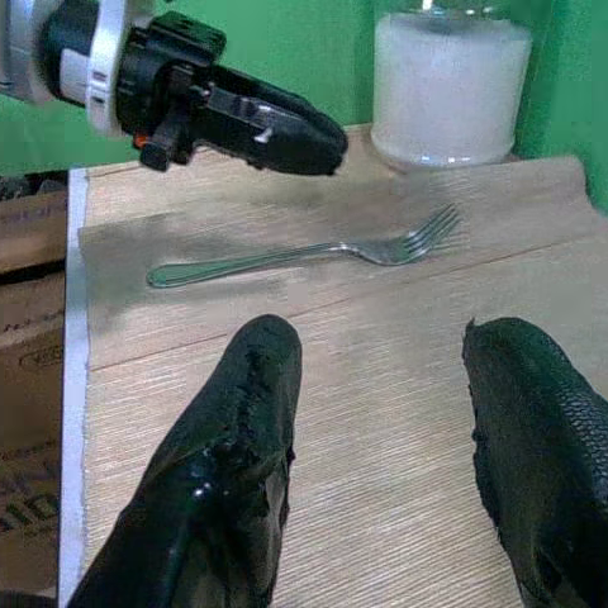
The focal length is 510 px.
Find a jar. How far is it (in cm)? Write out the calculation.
Position in the image: (451, 62)
Edge pixels: (375, 84), (522, 84)
Size in pixels = 522 − 375 = 147 px
True size ≈ 10.1 cm
Depth = focal length × true size / size in pixels = 510 × 10.1 / 147 = 35.0 cm
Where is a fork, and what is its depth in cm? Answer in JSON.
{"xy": [408, 247], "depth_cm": 30.9}
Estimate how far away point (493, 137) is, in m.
0.358
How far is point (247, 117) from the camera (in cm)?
23.2
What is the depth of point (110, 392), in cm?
24.2
